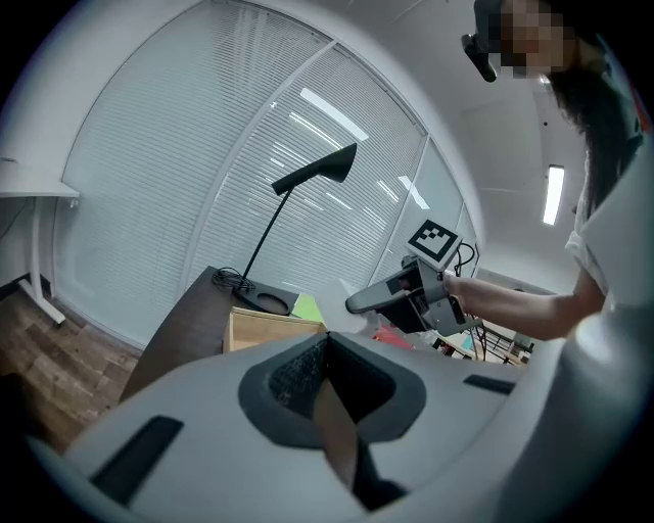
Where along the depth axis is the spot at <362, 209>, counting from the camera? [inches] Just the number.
36.6

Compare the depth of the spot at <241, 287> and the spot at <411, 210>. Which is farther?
spot at <411, 210>

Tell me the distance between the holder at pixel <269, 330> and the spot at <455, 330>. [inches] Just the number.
13.5

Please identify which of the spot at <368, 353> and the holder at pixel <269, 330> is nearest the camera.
spot at <368, 353>

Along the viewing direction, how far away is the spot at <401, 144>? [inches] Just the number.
37.3

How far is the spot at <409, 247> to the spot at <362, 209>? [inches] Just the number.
31.6

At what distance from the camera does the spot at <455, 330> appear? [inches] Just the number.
6.2

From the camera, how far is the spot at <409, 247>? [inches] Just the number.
7.6

